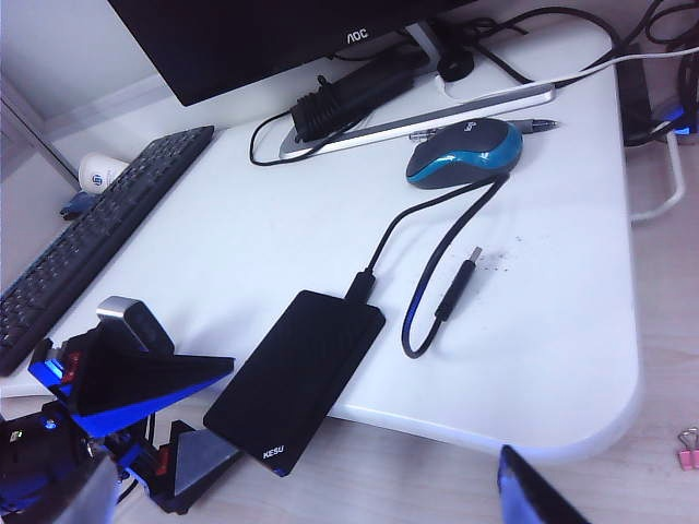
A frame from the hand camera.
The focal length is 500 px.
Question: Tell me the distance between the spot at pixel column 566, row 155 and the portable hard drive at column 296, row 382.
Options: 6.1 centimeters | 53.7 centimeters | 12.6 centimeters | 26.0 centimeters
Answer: 26.0 centimeters

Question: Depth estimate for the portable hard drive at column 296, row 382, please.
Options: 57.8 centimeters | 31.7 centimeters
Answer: 31.7 centimeters

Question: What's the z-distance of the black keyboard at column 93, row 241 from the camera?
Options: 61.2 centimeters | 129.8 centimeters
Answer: 61.2 centimeters

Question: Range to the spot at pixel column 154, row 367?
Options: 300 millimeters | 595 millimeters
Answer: 300 millimeters

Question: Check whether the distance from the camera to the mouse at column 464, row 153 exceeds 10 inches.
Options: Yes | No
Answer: Yes

